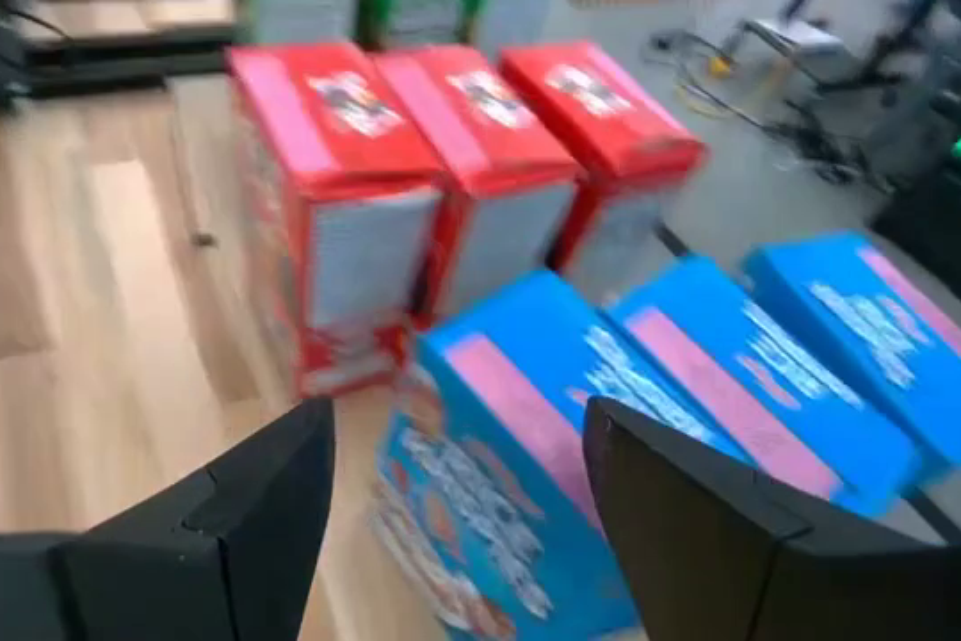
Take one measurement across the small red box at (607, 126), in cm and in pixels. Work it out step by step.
Real span ≈ 8.0 cm
Edge pixels: (586, 44), (638, 247)
Span in the image = √((638 − 586)² + (247 − 44)²) = 210 px
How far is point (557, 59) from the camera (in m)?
0.21
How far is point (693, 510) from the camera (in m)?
0.07
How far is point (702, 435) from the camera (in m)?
0.12
